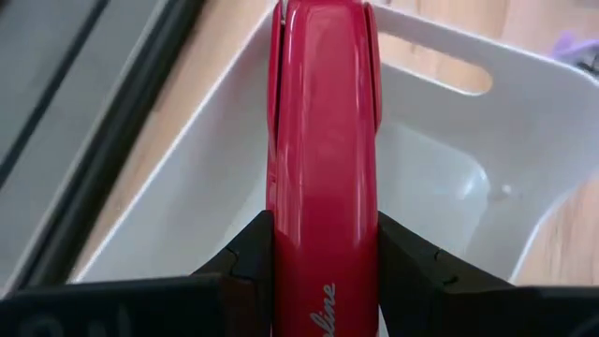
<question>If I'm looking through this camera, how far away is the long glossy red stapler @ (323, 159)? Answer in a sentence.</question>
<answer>The long glossy red stapler @ (323, 159) has a depth from the camera of 8.7 cm.</answer>
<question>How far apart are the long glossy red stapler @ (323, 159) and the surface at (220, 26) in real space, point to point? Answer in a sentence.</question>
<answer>Taking depth into account, the long glossy red stapler @ (323, 159) and the surface at (220, 26) are 21.0 cm apart.</answer>
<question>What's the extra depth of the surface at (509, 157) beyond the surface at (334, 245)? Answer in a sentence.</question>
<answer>The surface at (509, 157) is farther from the camera than the surface at (334, 245) by 8.9 cm.</answer>
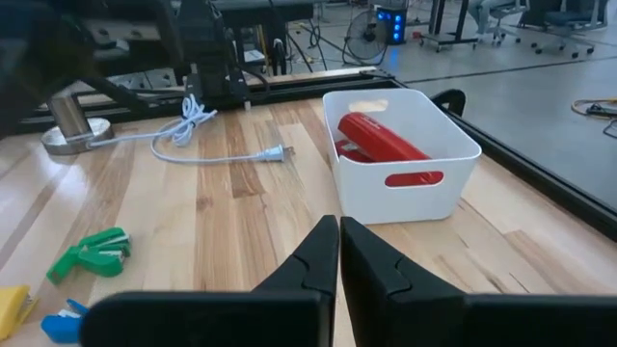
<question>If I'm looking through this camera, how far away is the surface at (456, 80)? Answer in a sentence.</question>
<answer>The surface at (456, 80) has a depth from the camera of 354.8 cm.</answer>
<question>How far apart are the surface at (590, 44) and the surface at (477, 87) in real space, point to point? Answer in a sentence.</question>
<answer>Taking depth into account, the surface at (590, 44) and the surface at (477, 87) are 257.9 cm apart.</answer>
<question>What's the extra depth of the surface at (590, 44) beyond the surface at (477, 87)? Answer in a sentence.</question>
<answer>The surface at (590, 44) is farther from the camera than the surface at (477, 87) by 107.6 cm.</answer>
